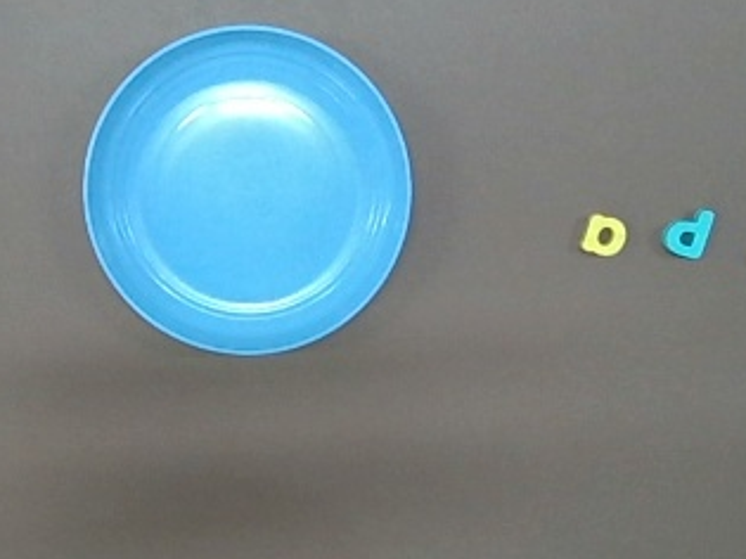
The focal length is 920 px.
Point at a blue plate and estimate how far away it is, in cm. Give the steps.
Pixel: (247, 190)
Opposite edges: (100, 117), (395, 264)
Apparent size = sqrt((395 - 100)**2 + (264 - 117)**2) = 330 px
Physical size ~ 19.7 cm
Distance = focal length * physical size / apparent size = 920 * 19.7 / 330 = 54.9 cm
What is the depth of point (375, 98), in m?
0.54
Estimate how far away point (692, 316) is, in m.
0.58
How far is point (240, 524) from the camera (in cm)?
61.2
